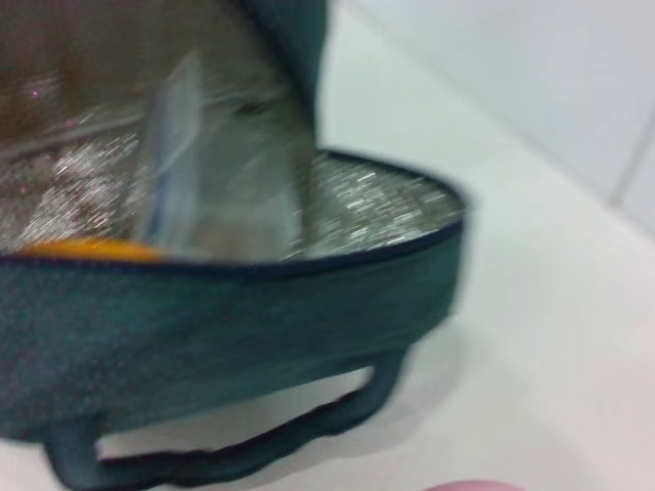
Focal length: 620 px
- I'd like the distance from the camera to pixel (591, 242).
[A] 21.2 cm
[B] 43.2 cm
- [B]
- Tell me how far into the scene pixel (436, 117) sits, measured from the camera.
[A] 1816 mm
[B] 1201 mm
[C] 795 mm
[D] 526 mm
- [D]
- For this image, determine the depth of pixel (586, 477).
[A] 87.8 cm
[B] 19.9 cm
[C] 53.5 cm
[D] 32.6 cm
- [D]
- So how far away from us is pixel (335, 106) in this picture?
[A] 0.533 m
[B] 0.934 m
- [A]
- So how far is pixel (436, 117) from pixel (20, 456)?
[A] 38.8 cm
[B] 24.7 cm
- [A]
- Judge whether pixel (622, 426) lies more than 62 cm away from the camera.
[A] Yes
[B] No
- [B]
